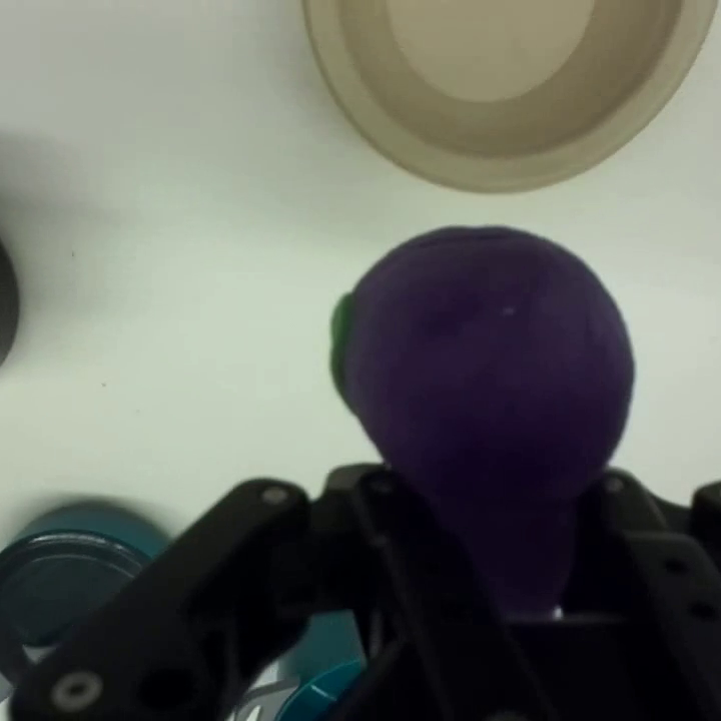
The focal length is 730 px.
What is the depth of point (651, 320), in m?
0.35
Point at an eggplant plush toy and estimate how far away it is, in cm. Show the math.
Position in the image: (484, 351)
Edge pixels: (396, 248), (584, 489)
Apparent span = √((584 - 396)² + (489 - 248)²) = 306 px
True span ≈ 5.6 cm
Distance = focal length × true span / apparent span = 730 × 5.6 / 306 = 13.4 cm
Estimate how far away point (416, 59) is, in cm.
31.6
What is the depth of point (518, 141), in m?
0.31
